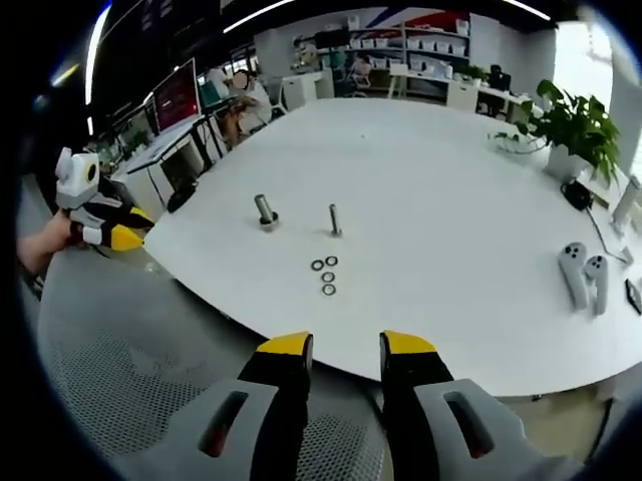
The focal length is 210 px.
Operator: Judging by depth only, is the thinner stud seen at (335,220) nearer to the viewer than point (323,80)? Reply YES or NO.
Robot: YES
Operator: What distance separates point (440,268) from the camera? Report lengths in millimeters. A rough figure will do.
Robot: Along the camera's viewing axis, point (440,268) is 278 millimeters out.
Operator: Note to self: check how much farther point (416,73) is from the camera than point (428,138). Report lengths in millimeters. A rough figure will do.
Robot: Depth-wise, point (416,73) exceeds point (428,138) by 1555 millimeters.
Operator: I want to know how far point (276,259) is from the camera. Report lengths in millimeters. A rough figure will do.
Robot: Point (276,259) lies at roughly 327 millimeters from the camera.
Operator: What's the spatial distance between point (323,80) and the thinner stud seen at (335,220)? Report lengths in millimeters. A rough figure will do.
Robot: As the crow flies, point (323,80) to the thinner stud seen at (335,220) is 4239 millimeters.
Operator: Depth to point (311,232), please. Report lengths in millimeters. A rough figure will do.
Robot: The range from the camera to point (311,232) is 353 millimeters.
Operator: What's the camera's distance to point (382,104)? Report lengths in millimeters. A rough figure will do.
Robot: Point (382,104) lies at roughly 855 millimeters from the camera.
